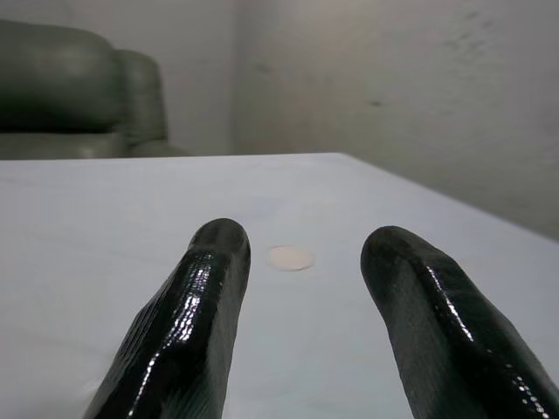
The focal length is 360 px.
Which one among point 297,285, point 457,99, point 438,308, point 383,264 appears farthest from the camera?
point 457,99

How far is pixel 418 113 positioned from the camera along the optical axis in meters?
0.849

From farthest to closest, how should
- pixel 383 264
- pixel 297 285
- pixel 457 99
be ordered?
pixel 457 99 > pixel 297 285 > pixel 383 264

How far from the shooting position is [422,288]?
7.0 centimetres

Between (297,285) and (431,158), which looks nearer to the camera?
(297,285)

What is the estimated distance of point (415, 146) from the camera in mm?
863

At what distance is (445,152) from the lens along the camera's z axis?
2.723ft

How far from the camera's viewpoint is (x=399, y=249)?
0.276ft

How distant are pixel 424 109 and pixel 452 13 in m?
0.218

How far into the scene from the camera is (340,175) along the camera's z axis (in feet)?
2.571

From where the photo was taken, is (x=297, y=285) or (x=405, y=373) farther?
(x=297, y=285)

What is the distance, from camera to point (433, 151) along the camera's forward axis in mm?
842

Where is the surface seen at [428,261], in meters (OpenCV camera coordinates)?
(0.031, 0.011, 0.074)

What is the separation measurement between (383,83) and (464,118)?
219 mm

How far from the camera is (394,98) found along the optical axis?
34.87 inches

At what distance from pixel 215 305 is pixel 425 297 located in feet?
0.132

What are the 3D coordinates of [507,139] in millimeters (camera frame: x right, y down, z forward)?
(511, -163, 799)

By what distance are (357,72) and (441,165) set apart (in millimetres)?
350

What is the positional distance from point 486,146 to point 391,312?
0.863 meters

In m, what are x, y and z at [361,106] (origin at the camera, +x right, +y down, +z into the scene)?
(0.214, -0.287, 0.974)

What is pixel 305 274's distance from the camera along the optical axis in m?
0.343

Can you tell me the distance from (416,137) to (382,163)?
0.113m

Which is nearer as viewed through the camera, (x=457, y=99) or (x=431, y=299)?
(x=431, y=299)
